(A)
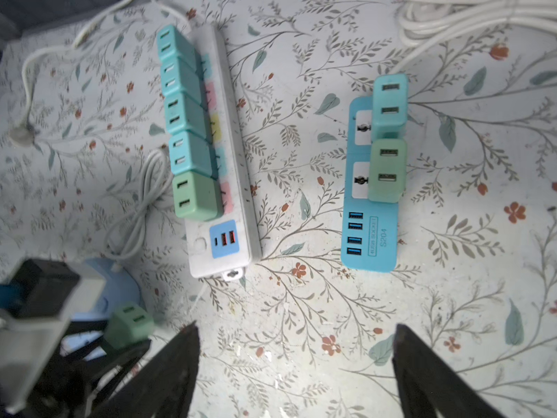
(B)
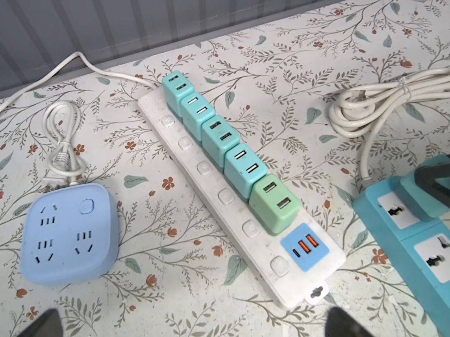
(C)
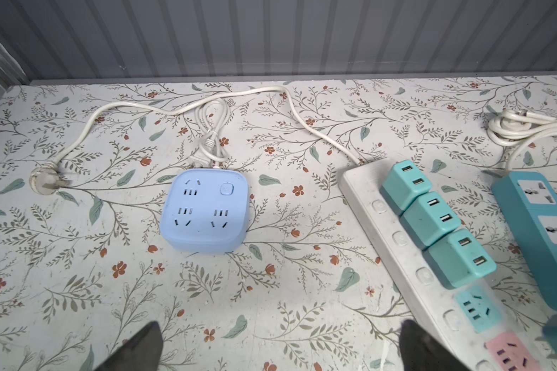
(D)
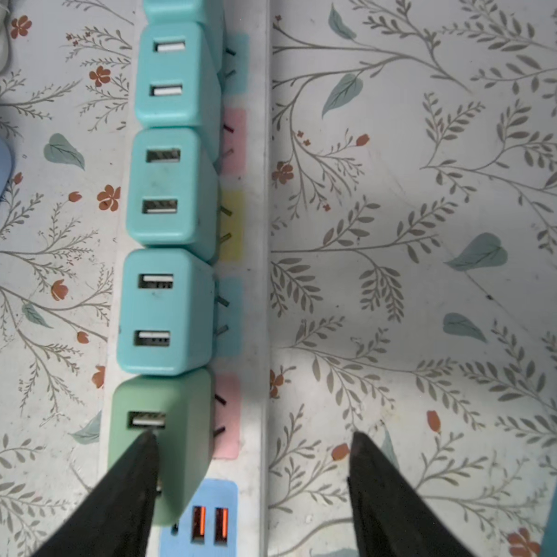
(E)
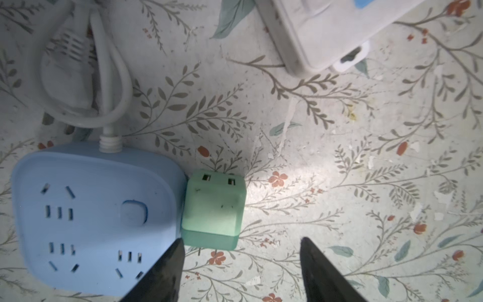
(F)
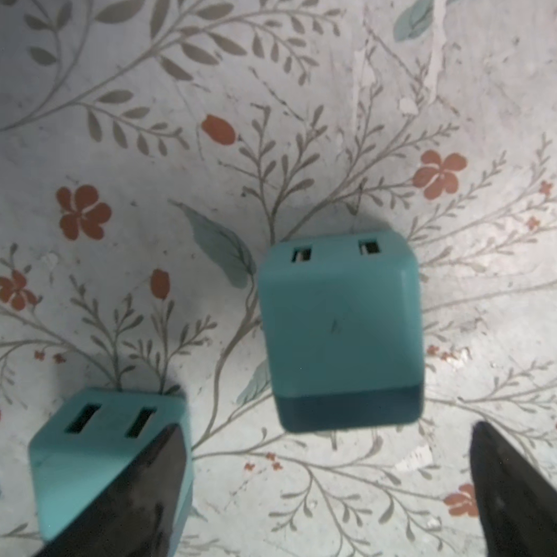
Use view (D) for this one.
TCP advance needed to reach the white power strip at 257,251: 7.8 cm.
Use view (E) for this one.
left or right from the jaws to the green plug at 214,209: Left.
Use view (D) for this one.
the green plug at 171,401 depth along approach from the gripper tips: 1.1 cm.
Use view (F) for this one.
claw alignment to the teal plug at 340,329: 0.4 cm to the right; 2.9 cm up.
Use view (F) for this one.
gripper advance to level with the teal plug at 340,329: 0.9 cm.
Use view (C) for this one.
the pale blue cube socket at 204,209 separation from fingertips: 21.1 cm.
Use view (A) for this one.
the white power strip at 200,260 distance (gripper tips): 19.9 cm.
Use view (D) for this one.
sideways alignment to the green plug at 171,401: 2.5 cm to the left.
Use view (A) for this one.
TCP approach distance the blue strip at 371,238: 11.5 cm.
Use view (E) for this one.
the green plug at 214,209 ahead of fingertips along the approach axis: 2.4 cm.
